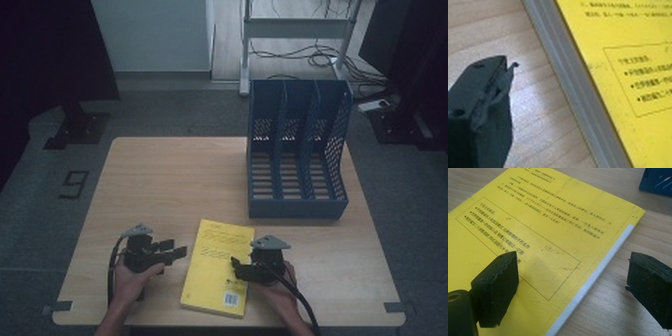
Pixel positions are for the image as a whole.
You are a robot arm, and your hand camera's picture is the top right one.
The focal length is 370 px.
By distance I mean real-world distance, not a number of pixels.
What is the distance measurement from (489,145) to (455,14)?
9.5cm

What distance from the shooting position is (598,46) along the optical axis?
161mm

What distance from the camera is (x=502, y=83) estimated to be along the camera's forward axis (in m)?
0.096

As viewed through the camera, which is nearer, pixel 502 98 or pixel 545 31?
pixel 502 98

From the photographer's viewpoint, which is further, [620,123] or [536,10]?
[536,10]

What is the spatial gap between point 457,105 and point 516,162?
0.066 meters

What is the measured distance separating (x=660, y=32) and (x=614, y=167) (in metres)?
0.082

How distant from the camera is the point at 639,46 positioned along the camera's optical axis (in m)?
0.176

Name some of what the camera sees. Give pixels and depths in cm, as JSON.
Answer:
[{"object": "book", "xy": [639, 16], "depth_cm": 18.9}]

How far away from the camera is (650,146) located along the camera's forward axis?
0.479ft

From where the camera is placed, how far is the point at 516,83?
0.517 ft

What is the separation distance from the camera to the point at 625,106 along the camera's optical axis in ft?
0.493

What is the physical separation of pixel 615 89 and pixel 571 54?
2.4 cm

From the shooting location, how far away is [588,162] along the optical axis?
15.3 centimetres

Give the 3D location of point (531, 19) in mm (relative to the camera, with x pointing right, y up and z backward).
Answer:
(-14, 32, -180)

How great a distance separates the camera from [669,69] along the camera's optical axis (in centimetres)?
17.9

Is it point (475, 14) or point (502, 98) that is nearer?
point (502, 98)

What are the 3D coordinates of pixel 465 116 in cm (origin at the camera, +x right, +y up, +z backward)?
(-1.9, -0.7, -7.4)
